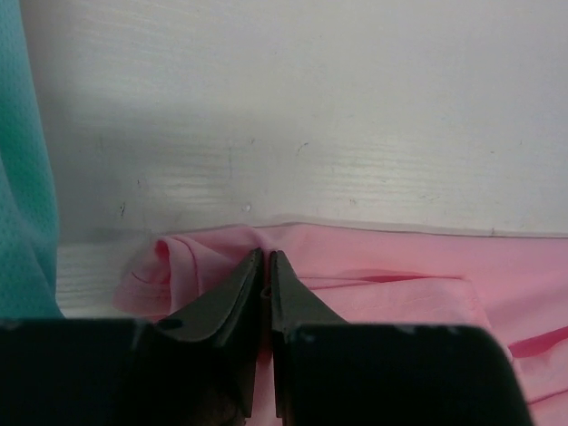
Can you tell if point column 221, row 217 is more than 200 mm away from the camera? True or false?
False
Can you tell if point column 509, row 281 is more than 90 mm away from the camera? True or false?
True
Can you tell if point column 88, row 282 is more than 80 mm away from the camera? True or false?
True
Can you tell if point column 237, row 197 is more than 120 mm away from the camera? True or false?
True
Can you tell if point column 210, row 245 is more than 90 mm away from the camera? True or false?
True
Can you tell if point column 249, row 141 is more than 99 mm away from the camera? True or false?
True
